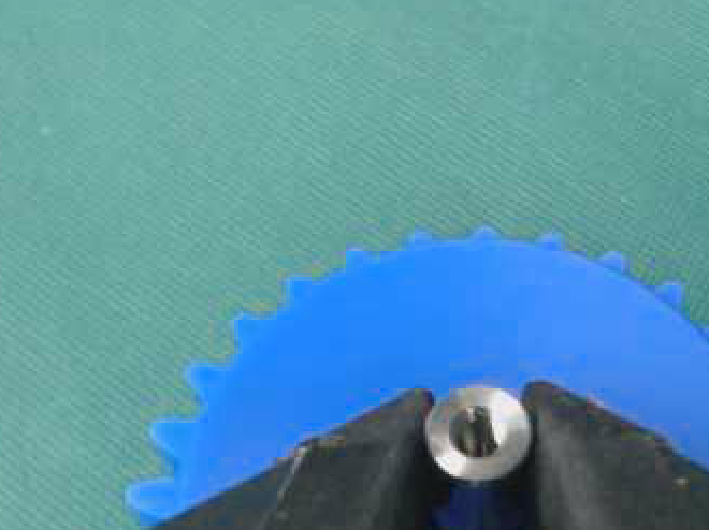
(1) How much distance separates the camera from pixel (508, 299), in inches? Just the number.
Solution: 6.5
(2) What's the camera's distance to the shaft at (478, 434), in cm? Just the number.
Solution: 15.6
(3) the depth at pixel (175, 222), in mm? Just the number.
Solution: 217
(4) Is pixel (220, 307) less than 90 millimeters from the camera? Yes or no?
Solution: No
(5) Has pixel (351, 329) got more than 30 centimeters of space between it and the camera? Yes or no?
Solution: No
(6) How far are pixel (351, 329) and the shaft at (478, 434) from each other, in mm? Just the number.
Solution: 22
